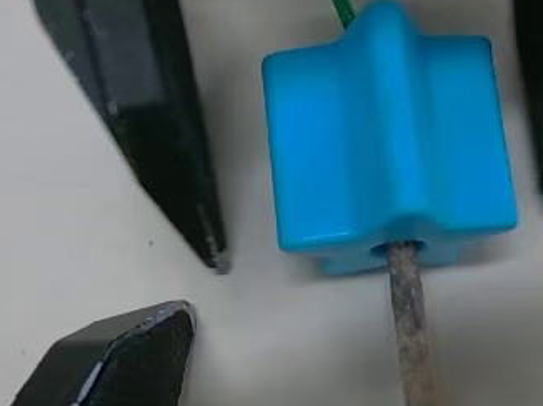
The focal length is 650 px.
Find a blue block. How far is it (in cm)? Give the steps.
Position in the image: (383, 115)
Endpoints: (375, 2), (398, 239)
Apparent size = √((398 − 375)² + (239 − 2)²) = 238 px
True size ≈ 3.3 cm
Depth = focal length × true size / apparent size = 650 × 3.3 / 238 = 9.0 cm
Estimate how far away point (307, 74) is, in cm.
9.4
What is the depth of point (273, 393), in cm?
10.1
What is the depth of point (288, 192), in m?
0.090
